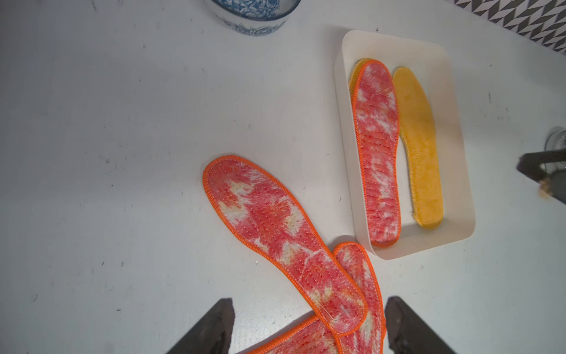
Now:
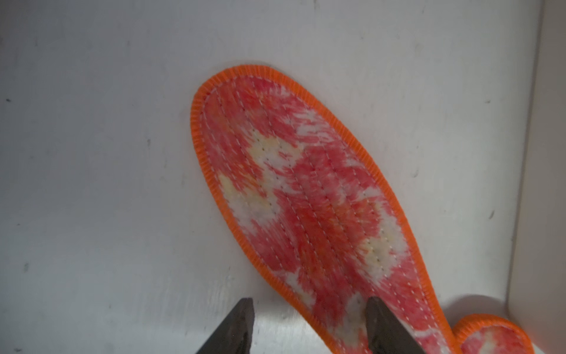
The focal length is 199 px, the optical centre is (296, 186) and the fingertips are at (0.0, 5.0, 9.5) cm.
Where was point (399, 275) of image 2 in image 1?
[302, 229]
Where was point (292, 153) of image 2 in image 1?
[249, 187]
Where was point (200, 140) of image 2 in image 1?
[208, 189]
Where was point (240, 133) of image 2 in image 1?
[225, 183]
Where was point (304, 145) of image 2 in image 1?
[254, 183]
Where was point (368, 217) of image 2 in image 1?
[285, 208]
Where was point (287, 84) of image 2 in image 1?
[243, 161]
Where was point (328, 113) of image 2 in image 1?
[262, 169]
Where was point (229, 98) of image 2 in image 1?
[219, 170]
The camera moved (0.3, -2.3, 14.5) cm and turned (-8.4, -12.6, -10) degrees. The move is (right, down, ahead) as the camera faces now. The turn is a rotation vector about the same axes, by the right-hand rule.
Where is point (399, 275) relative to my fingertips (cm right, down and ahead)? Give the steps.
Match in image 1: (302, 229)
Lens distortion: small
With the camera's turn undone = (302, 229) rotated by (8.4, 12.6, 10) degrees = (341, 204)
Disparity in y = 204 - 275 = -71 px
Pixels from centre = 204 - 186 = 18 px
Depth = (focal length × move down - pixels from centre × move ahead) / disparity = (199 × (-2.3) - 18 × 14.5) / (-71) = (-457.7 - 261) / (-71) = -718.7 / (-71) = 10.1 cm
Right of the camera ≈ 5.2 cm
Down from the camera ≈ 4.2 cm
From the fingertips = (right, down, depth) - fingertips = (5.2, 4.2, 10.1) - (0.0, 5.0, 9.5) = (5.2, -0.8, 0.6) cm
Between the fingers? no
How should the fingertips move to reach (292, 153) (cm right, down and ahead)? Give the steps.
Match in image 1: (249, 187)
Lens distortion: small
With the camera's turn undone = (249, 187) rotated by (8.4, 12.6, 10) degrees = (296, 154)
Disparity in x = 296 - 292 = 4 px, too small to triangulate
Depth by eye ≈ 10.1 cm
Right of the camera = (x - centre x) × depth / focal length = (292 - 296) × 10.1 / 199 = -0.2 cm
Down from the camera = (y - centre y) × depth / focal length = (153 - 186) × 10.1 / 199 = -1.7 cm
From the fingertips = (right, down, depth) - fingertips = (-0.2, -1.7, 10.1) - (0.0, 5.0, 9.5) = (-0.2, -6.7, 0.6) cm
Between the fingers? no
